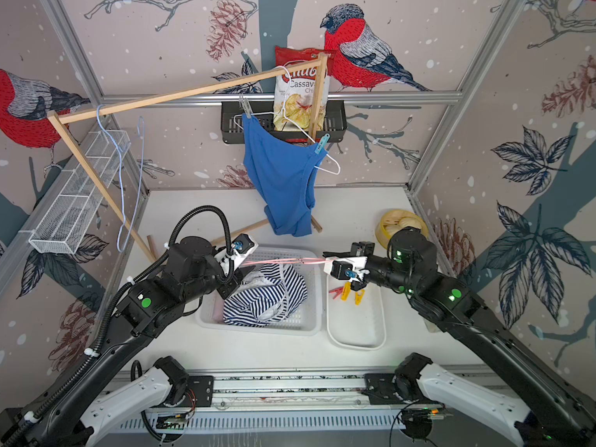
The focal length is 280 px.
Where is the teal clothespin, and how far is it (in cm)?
(322, 142), 70.8 cm
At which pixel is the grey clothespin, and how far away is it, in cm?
(249, 111), 81.7 cm
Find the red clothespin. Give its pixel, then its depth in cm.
(337, 291), 91.8 cm
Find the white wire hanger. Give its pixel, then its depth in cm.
(235, 116), 87.8 cm
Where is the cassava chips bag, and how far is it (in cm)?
(295, 95), 87.1 cm
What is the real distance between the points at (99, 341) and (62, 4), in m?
0.86
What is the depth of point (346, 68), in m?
0.91
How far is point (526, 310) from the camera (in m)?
0.76
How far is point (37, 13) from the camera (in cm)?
70.9
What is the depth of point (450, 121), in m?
1.00
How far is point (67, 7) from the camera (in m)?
0.76
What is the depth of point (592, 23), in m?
0.58
